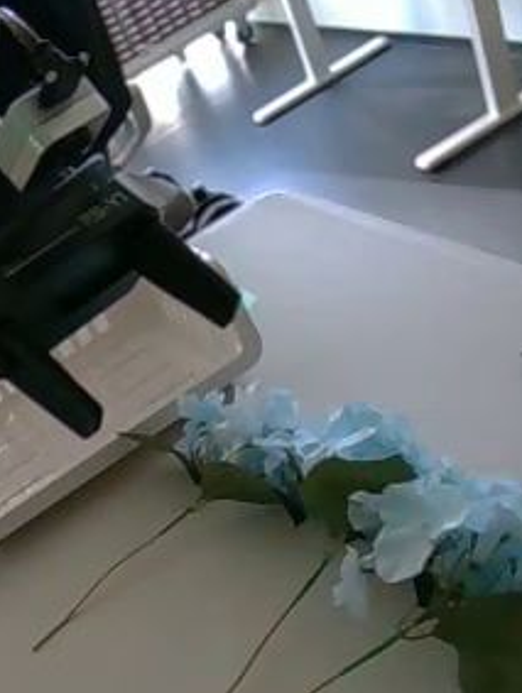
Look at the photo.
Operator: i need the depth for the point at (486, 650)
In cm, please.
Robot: 58.0
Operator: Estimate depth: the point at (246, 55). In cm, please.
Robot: 490.4
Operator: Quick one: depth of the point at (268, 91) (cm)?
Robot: 432.0
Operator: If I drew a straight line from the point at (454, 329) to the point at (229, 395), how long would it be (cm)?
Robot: 21.7
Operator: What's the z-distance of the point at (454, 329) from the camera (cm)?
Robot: 91.7
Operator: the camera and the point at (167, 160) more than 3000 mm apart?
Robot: yes
